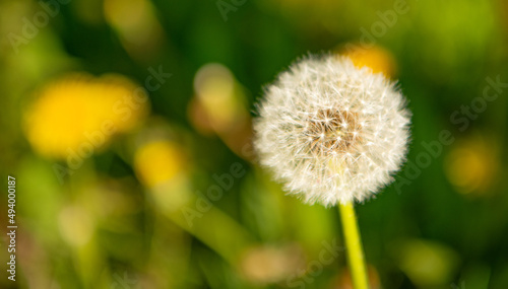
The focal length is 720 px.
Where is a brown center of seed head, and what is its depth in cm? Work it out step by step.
Pixel: (332, 131)
Opposite edges: (307, 136), (361, 125)
Apparent size = sqrt((361 - 307)^2 + (136 - 125)^2) = 55 px
Actual size: about 1.5 cm
Distance from the camera = focal length * actual size / apparent size = 720 * 1.5 / 55 = 19.6 cm
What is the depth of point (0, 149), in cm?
29.6
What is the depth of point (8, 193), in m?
0.287
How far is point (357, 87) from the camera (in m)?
0.195
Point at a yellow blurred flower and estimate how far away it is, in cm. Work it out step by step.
Pixel: (82, 114)
Opposite edges: (25, 132), (145, 93)
Apparent size = sqrt((145 - 25)^2 + (132 - 93)^2) = 126 px
Actual size: about 4.8 cm
Distance from the camera = focal length * actual size / apparent size = 720 * 4.8 / 126 = 27.4 cm
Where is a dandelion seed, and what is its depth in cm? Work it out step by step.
Pixel: (331, 131)
Opposite edges: (260, 115), (406, 147)
Apparent size = sqrt((406 - 260)^2 + (147 - 115)^2) = 149 px
Actual size: about 4.0 cm
Distance from the camera = focal length * actual size / apparent size = 720 * 4.0 / 149 = 19.3 cm
